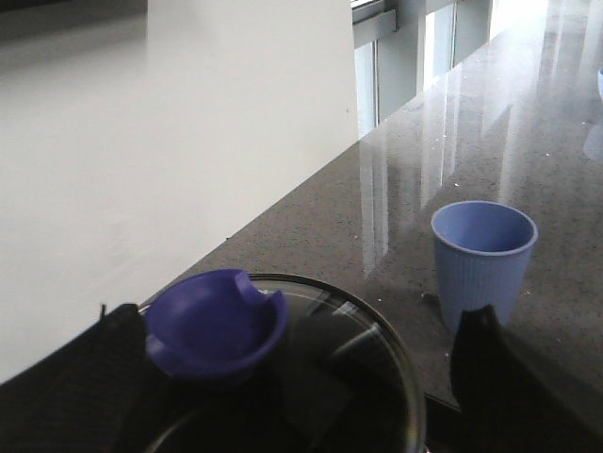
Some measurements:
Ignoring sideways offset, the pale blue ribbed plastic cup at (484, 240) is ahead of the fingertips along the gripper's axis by 29.1 centimeters.
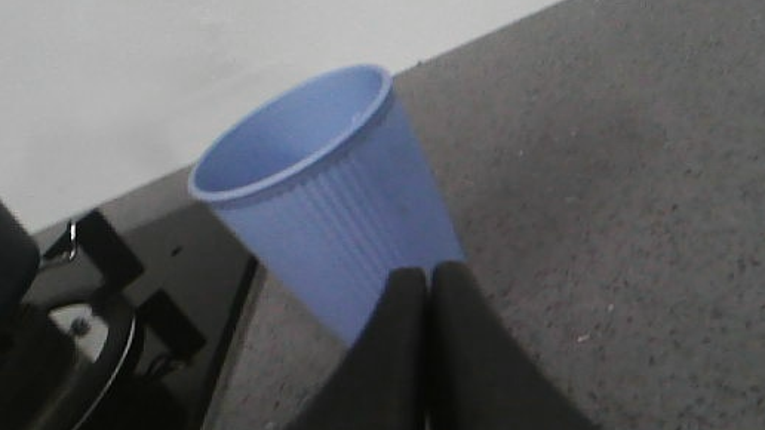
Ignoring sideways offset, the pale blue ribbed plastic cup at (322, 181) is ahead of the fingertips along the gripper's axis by 11.2 centimeters.
